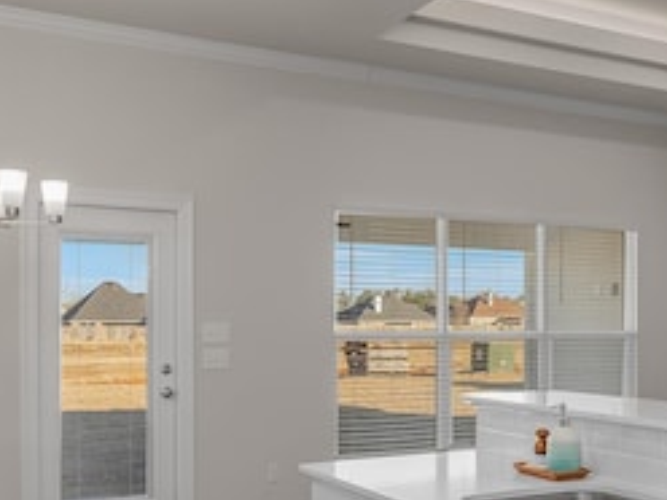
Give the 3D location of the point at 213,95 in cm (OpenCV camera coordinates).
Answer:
(-73, -94, 564)

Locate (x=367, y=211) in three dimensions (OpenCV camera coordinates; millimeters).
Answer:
(243, -252, 6031)

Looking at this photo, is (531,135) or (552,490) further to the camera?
(531,135)

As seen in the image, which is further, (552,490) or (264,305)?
(264,305)

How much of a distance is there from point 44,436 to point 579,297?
4139 mm

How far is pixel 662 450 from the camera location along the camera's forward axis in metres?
2.23

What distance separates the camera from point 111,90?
212 inches

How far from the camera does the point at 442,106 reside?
635cm

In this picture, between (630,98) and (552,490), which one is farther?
(630,98)

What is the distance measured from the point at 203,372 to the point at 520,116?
10.2 ft

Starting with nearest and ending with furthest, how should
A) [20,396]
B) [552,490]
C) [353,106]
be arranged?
[552,490]
[20,396]
[353,106]

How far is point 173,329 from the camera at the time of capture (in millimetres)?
5379

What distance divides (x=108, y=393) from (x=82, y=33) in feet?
6.86

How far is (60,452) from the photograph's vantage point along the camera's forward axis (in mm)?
5062

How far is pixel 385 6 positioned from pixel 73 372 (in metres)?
2.73

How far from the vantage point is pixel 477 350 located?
6.42m

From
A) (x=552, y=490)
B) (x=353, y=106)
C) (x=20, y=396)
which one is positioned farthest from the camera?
(x=353, y=106)

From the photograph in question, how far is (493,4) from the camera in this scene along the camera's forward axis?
577 cm

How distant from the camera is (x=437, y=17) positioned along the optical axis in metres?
5.55

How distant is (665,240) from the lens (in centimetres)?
723

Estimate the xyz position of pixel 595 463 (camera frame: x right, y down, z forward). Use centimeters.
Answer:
(77, 63, 245)

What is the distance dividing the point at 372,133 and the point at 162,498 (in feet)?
9.09

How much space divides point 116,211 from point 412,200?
2020mm
